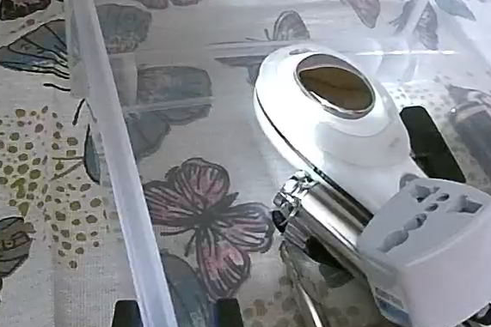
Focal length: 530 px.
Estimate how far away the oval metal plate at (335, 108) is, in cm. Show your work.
Physical size ≈ 3.0 cm
Edges: (304, 59), (368, 112)
Apparent size = √((368 − 304)² + (112 − 59)²) = 83 px
Depth = focal length × physical size / apparent size = 530 × 3.0 / 83 = 19.2 cm
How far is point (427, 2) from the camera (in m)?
0.213
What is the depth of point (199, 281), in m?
0.177
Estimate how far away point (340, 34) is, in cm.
22.5
